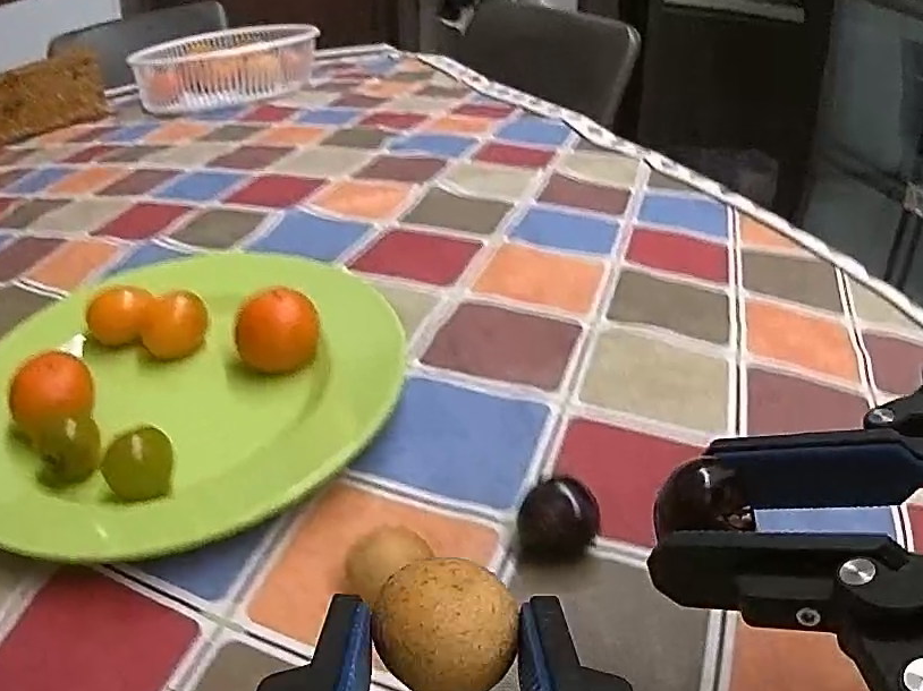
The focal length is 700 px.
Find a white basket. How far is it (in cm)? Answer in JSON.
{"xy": [239, 65], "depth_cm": 75.1}
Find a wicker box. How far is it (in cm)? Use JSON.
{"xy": [44, 95], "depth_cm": 74.2}
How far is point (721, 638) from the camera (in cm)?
20.5
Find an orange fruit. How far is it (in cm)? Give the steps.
Position in the image: (278, 321)
Endpoints: (277, 287), (277, 373)
Size in the image = 373 - 287 = 86 px
Real size ≈ 3.8 cm
Distance = focal length · real size / size in the image = 700 · 3.8 / 86 = 30.9 cm
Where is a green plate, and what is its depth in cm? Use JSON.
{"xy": [253, 438], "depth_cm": 27.4}
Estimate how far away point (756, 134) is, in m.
2.185
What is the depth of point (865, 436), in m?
0.141
